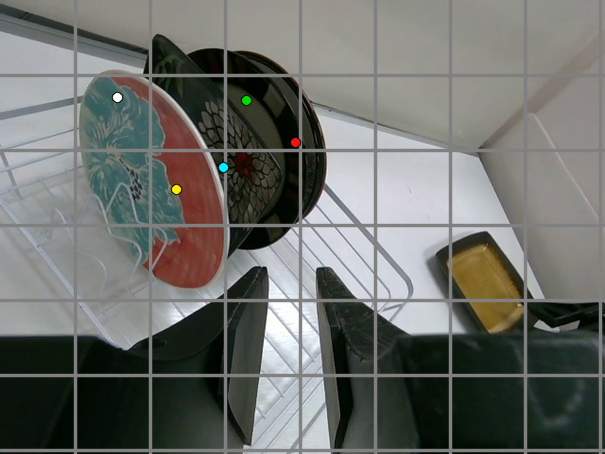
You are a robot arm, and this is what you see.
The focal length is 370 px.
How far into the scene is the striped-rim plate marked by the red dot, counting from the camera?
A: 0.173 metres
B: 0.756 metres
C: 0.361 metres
C: 0.361 metres
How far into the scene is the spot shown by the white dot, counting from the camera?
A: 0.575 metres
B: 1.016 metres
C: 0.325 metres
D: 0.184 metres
C: 0.325 metres
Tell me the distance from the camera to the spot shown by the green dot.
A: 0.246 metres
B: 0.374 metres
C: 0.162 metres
B: 0.374 metres
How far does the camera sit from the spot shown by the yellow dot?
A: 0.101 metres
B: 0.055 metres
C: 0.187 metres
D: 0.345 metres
D: 0.345 metres
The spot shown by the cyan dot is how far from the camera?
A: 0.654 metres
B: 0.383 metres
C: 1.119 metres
B: 0.383 metres
